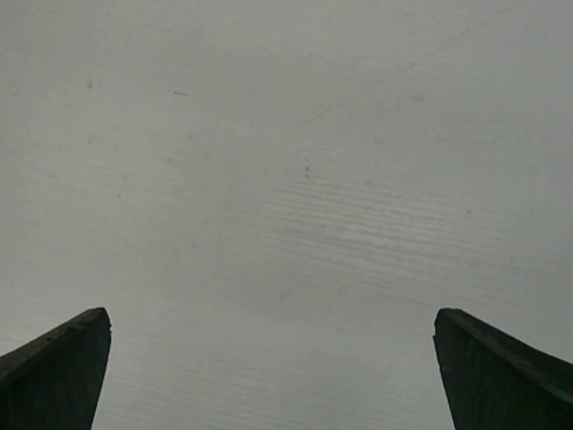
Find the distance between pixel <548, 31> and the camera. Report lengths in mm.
About 340 millimetres.

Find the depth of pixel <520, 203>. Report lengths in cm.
About 32.7 centimetres.

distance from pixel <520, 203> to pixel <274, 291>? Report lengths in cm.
About 15.6 centimetres.

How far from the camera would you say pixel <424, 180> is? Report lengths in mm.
About 334 millimetres.

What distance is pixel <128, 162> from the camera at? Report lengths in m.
About 0.351 metres.

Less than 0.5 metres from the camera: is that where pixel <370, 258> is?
Yes.

